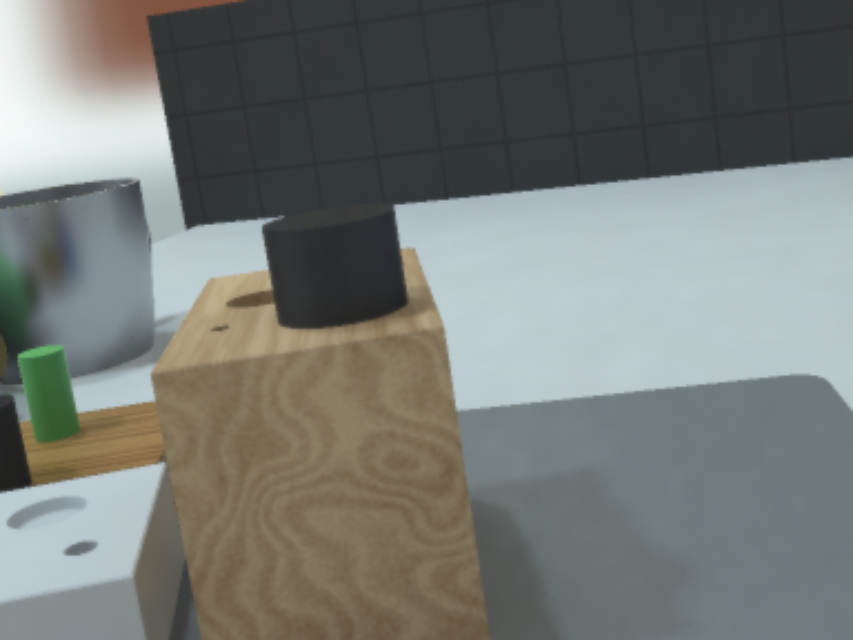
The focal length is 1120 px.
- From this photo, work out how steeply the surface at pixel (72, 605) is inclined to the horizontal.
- 90 deg
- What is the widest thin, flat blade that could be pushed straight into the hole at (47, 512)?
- 2 centimetres
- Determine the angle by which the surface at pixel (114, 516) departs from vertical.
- 90 deg
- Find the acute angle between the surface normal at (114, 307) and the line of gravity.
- 83 deg
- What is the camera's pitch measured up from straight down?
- 76 deg
